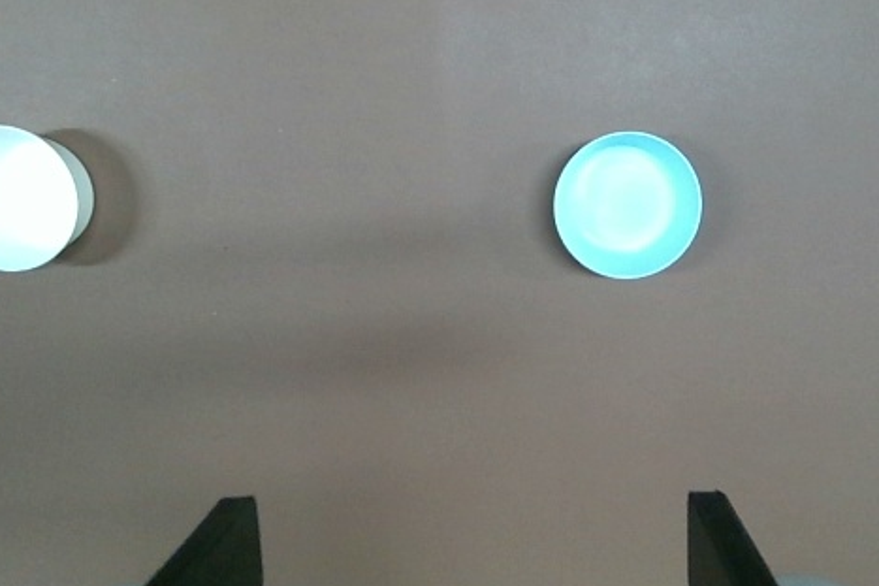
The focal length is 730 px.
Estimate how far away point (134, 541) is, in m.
0.699
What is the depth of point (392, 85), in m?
0.625
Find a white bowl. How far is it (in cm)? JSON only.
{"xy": [0, 198], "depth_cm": 59.7}
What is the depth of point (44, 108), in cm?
63.0
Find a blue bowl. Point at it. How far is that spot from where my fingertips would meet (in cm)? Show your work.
Where the fingertips would meet: at (474, 505), depth ≈ 16.4 cm
Blue bowl: at (627, 206), depth ≈ 63.1 cm
Ahead = object depth - fingertip depth = 63.1 - 16.4 = 46.7 cm
Right of the fingertips ≈ 10.2 cm
Down from the fingertips ≈ -8.9 cm
Distance = √(ahead² + right² + down²) = √(46.7² + 10.2² + (-8.9)²) = 48.6 cm
